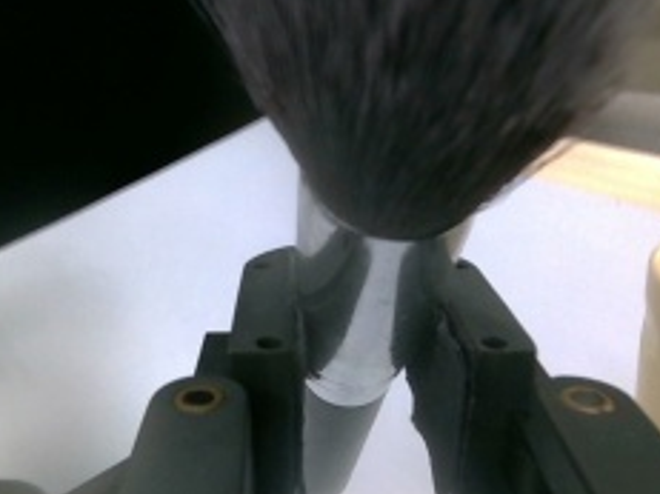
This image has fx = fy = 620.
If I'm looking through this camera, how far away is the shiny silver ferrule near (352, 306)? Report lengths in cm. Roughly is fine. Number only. 8
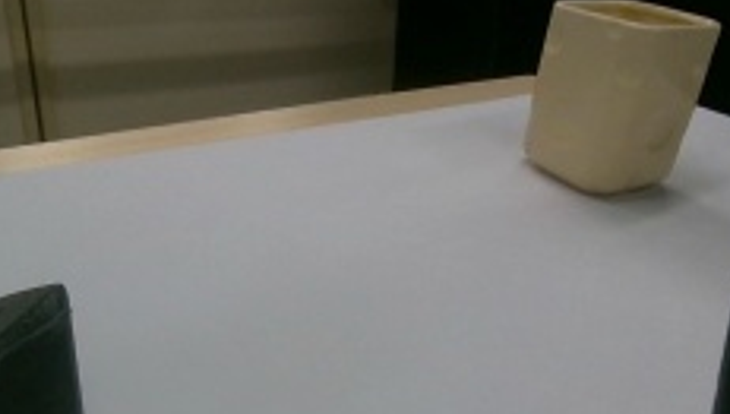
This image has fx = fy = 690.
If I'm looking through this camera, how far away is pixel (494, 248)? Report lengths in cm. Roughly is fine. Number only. 38
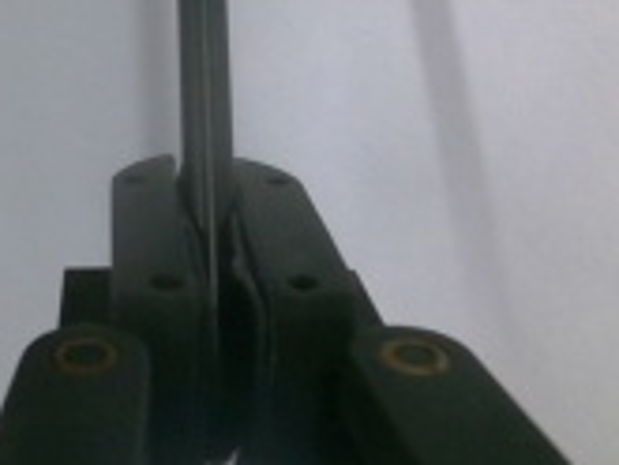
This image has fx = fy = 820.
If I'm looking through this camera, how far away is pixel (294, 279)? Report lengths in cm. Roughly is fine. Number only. 8
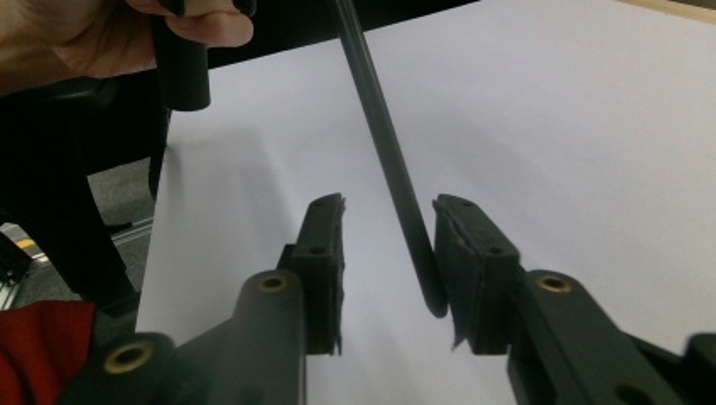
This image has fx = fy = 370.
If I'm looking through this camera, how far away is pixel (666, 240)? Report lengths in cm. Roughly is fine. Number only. 18
